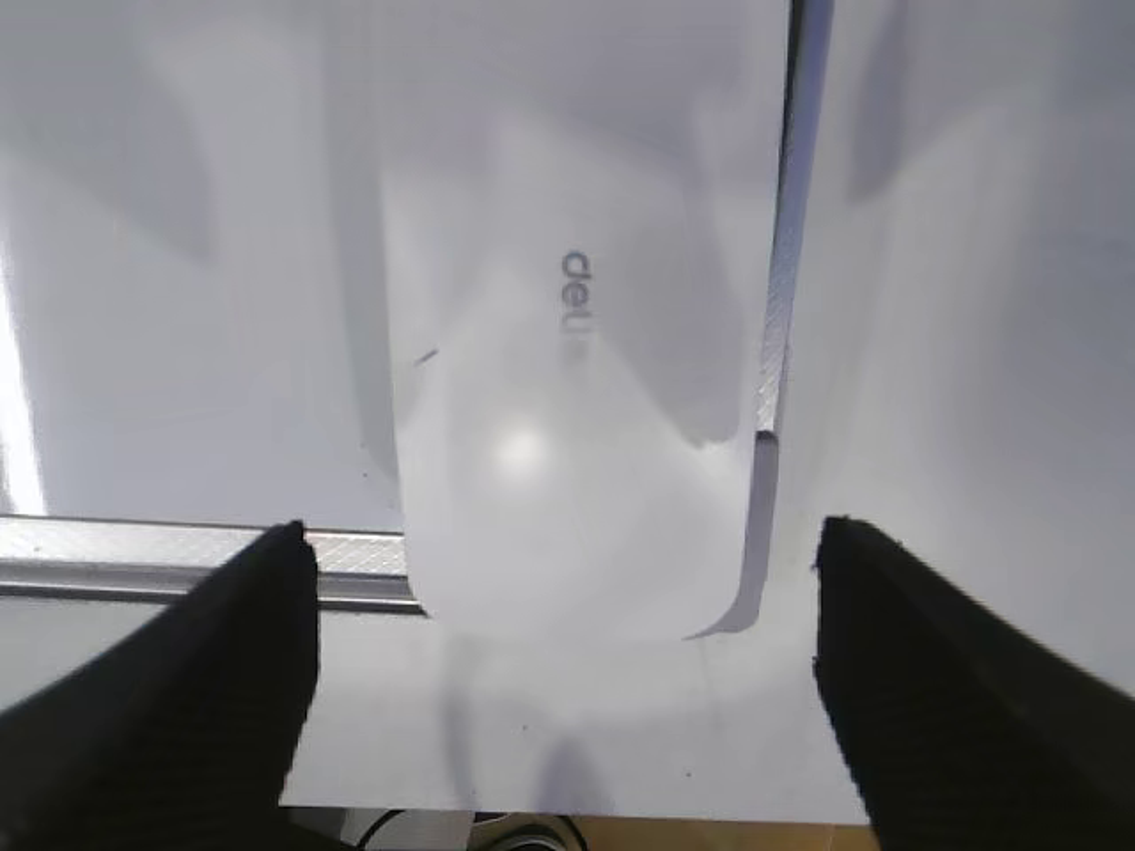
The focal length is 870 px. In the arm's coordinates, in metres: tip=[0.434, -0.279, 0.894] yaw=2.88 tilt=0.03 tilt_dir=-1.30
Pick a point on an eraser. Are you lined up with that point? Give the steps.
Eraser: at (568, 408)
Going straight down, the gripper lands at: (562, 430)
Offset right in the picture ≈ 0.002 m
Offset up in the picture ≈ 0.006 m
Picture right, in the arm's axes = (cos(yaw), sin(yaw)) = (cos(2.88), sin(2.88)) = (-0.966, 0.259)
Picture up, in the arm's axes = (-sin(yaw), cos(yaw)) = (-0.259, -0.966)
Move = offset right · picture right + offset up · picture up = 0.002 · (-0.966, 0.259) + 0.006 · (-0.259, -0.966) = (-0.003, -0.005) m
New position = tip + move = (0.434, -0.279) + (-0.003, -0.005) = (0.431, -0.284) m
Distance to move = √((-0.003)² + (-0.005)²) = 0.006 m
Lined up (within 0.02 m)? 0.006 < 0.02, so yes
